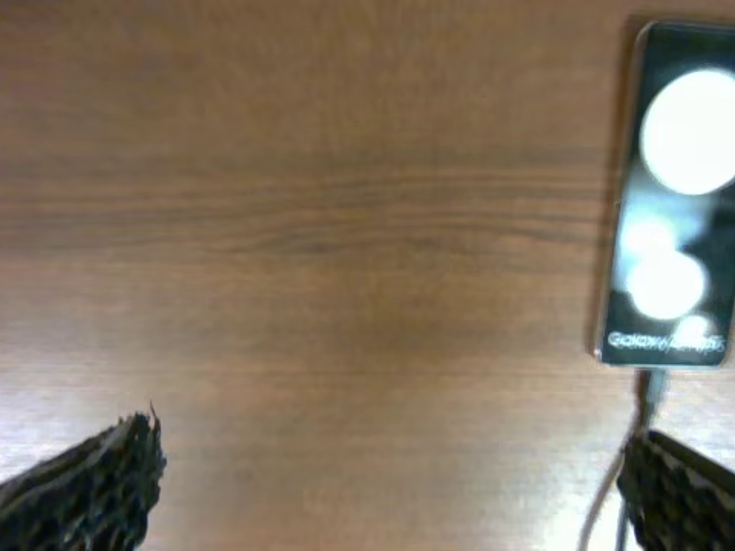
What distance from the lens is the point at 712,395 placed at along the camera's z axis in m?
0.256

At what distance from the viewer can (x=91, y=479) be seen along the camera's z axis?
0.076 meters

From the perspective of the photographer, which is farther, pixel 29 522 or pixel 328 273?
pixel 328 273

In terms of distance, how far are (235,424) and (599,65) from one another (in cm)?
25.2

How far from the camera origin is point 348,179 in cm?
23.7

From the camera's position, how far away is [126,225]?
0.241m

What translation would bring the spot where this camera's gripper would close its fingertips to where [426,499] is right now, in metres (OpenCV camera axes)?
(0.026, 0.087, 0.171)

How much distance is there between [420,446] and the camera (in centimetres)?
26.1

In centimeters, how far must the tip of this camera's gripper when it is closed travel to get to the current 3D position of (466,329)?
16.1

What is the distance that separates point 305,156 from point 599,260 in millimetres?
154

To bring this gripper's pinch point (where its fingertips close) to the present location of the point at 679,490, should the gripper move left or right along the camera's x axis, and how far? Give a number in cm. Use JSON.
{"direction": "right", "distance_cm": 4.6}

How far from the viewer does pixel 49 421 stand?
0.258 metres

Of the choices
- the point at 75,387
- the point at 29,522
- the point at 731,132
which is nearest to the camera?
the point at 29,522

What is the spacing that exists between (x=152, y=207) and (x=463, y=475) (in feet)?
0.680

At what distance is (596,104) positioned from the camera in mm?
231

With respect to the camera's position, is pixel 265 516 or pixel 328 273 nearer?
pixel 328 273

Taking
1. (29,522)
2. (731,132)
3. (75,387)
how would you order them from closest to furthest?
(29,522) < (731,132) < (75,387)

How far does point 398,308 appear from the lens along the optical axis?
0.813ft

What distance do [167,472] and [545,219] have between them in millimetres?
232

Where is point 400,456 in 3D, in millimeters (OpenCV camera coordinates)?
(18, 96, 262)

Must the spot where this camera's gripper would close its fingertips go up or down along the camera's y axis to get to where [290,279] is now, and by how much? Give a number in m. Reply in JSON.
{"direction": "up", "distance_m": 0.032}

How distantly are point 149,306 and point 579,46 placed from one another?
0.787ft

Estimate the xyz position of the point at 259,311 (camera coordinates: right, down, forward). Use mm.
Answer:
(-52, 18, 248)

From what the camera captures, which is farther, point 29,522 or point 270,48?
point 270,48

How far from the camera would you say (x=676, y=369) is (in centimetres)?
25.3

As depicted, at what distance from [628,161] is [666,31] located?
61mm

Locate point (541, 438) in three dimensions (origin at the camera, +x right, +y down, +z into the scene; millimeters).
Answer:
(93, 87, 260)
